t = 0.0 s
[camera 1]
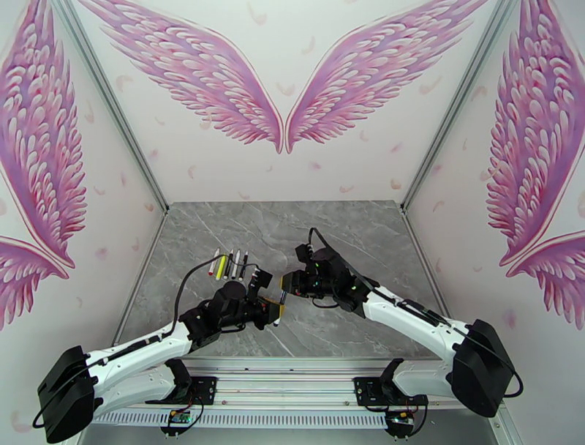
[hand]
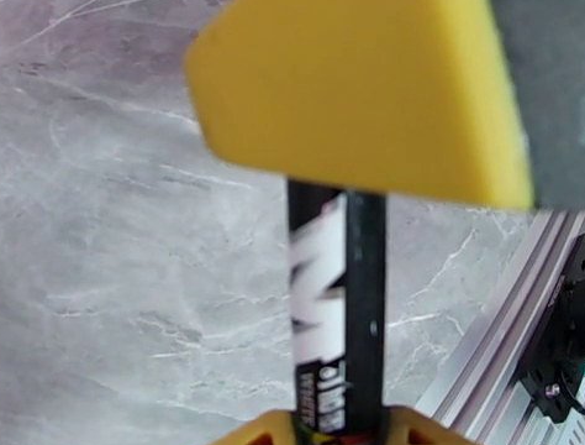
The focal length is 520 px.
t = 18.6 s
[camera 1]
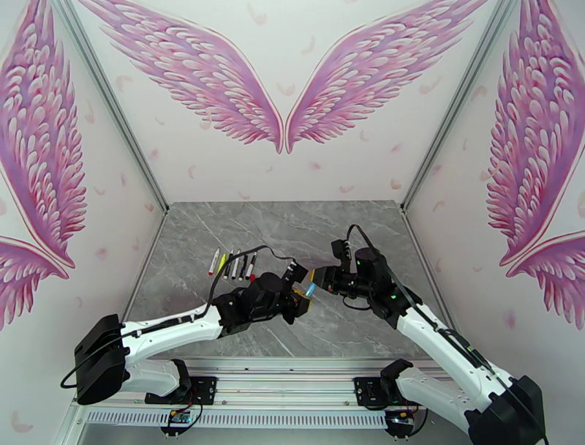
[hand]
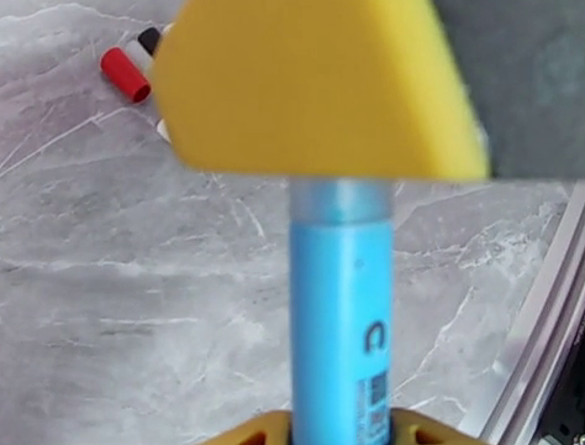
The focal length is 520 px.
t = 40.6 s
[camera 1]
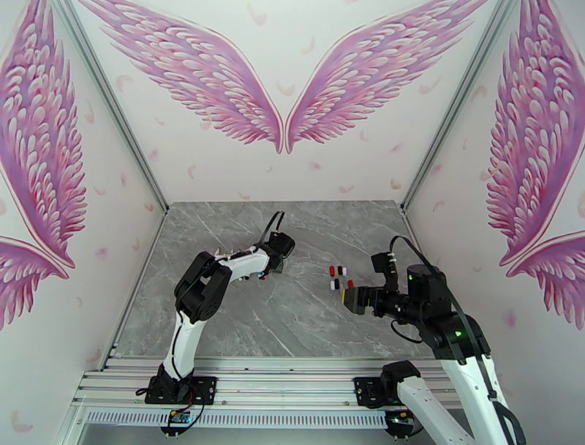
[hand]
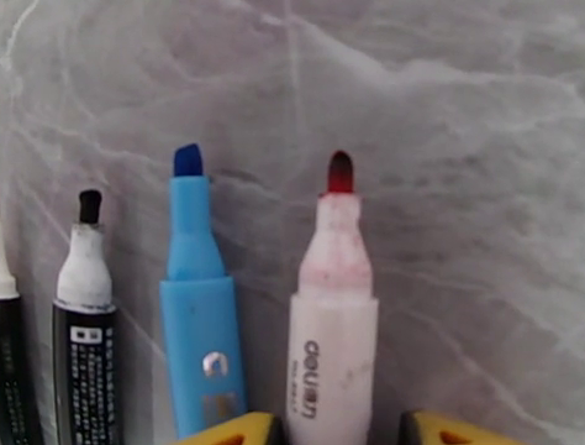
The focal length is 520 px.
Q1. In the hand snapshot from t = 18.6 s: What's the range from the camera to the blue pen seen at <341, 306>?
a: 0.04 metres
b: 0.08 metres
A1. b

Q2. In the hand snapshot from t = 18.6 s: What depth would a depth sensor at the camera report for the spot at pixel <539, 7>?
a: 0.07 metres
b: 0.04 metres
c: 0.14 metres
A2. b

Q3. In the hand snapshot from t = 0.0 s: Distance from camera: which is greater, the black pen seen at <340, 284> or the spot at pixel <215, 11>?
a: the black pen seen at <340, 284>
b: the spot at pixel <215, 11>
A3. b

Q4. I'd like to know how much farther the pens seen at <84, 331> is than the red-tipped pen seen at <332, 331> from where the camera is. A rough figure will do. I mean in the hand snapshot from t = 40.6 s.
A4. 0.02 metres.

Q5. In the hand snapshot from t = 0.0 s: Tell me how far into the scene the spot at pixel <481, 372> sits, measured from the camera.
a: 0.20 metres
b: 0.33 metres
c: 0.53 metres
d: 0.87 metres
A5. b

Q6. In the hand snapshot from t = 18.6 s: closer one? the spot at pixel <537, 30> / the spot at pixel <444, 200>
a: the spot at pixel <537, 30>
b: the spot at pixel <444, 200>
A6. a

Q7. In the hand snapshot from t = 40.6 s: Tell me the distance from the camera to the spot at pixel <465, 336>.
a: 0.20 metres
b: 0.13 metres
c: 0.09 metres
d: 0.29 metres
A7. c

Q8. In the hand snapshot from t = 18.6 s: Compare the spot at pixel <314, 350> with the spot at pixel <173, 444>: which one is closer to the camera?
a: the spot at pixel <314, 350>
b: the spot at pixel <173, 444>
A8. a

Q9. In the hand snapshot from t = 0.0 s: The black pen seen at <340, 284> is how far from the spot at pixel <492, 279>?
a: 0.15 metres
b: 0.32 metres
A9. b

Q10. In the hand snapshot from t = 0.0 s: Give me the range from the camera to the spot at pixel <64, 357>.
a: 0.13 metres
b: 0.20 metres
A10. b

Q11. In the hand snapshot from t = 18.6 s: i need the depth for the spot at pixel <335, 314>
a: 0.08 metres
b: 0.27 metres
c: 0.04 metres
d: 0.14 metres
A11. a

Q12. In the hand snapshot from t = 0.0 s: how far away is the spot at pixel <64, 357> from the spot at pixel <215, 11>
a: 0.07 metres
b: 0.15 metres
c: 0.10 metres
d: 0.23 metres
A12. d

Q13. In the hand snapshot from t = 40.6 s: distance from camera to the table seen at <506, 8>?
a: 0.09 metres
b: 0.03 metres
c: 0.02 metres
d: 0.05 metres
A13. a

